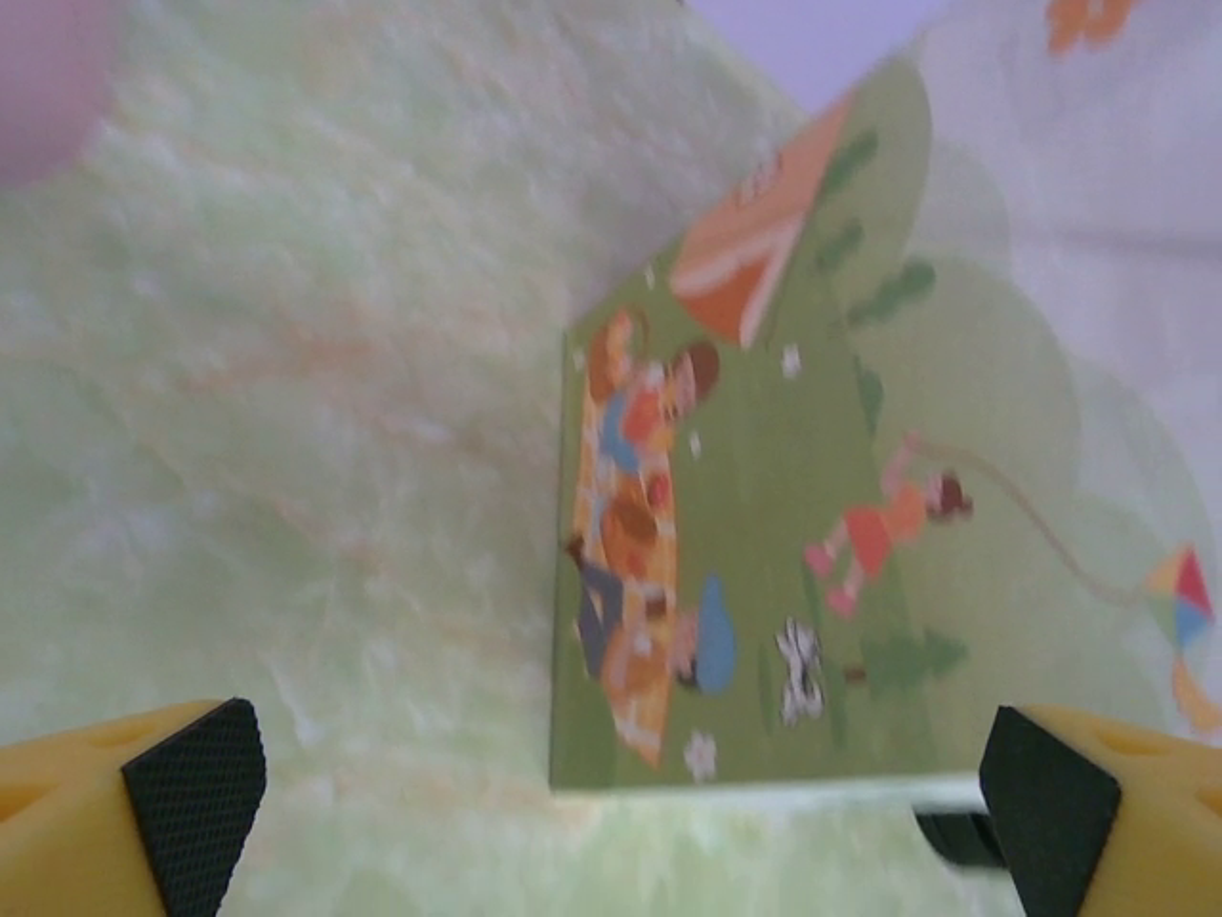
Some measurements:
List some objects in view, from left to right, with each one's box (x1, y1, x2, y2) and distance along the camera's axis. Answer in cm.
- green illustrated box: [552, 2, 1222, 804]; 19.0 cm
- pink object: [804, 544, 832, 579]; 20.7 cm
- pink object: [827, 588, 857, 621]; 19.7 cm
- black plastic object: [915, 812, 1006, 871]; 38.3 cm

